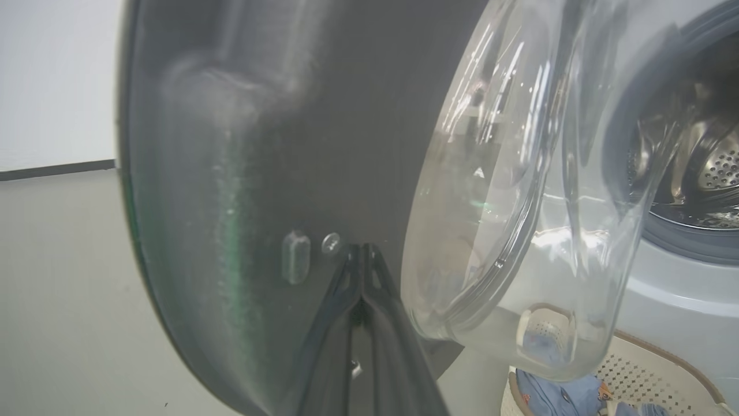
Input: Compute the depth of pixel (598, 392) in camera coordinates. (Unit: inches) Number only.
Output: 17.9
Input: What's the camera depth reading for pixel (641, 324) in inches? Number only.
Output: 17.5
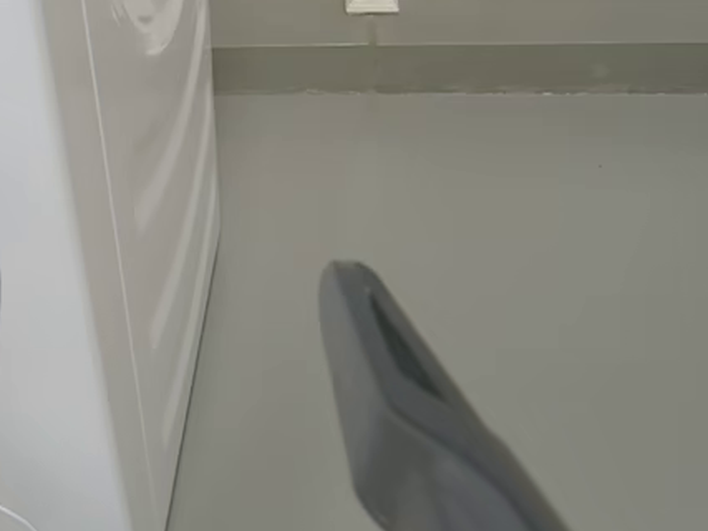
Input: Compute the depth of pixel (592, 445) in camera coordinates. (Unit: inches) Number only.
Output: 27.0
Input: What's the camera depth reading for pixel (687, 423) in inches? Number only.
Output: 27.9
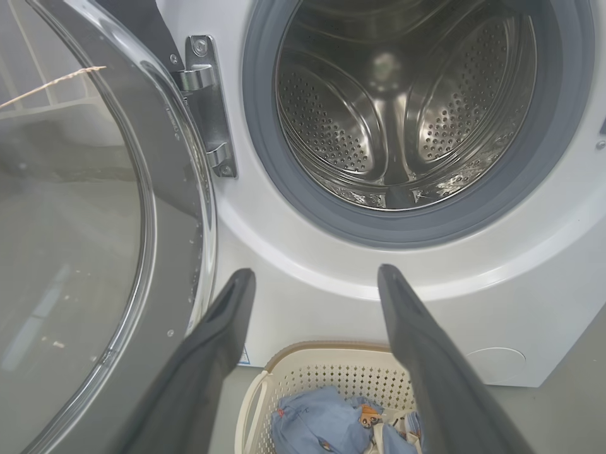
Input: Compute the depth of the basket at (331, 366) in camera coordinates. (Unit: inches) Number only.
Output: 19.0
Input: What's the camera depth reading for pixel (253, 215) in inches? Number only.
Output: 15.2
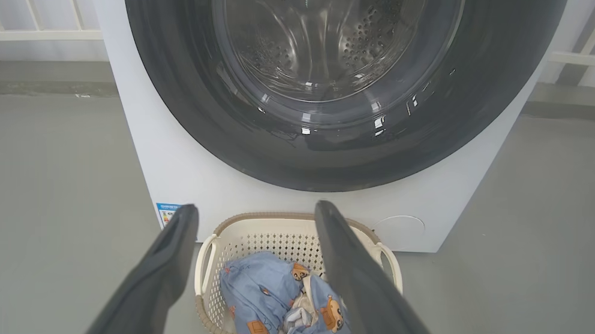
Input: Compute the depth of the machine at (181, 165) in camera coordinates. (Unit: inches) Number only.
Output: 18.9
Input: What's the camera depth reading for the door at (181, 99) in inches? Number only.
Output: 14.8
